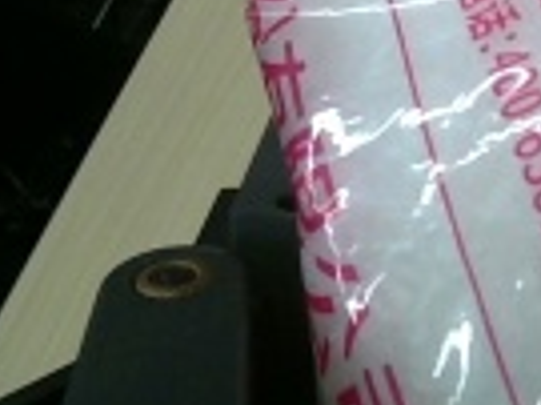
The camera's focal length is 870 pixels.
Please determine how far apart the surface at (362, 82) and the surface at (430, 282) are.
2 centimetres.
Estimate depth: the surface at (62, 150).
197 centimetres.
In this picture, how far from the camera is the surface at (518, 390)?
7 centimetres.
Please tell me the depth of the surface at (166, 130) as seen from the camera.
43 centimetres.
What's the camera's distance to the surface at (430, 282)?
7 centimetres.
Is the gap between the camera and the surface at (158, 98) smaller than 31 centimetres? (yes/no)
No.
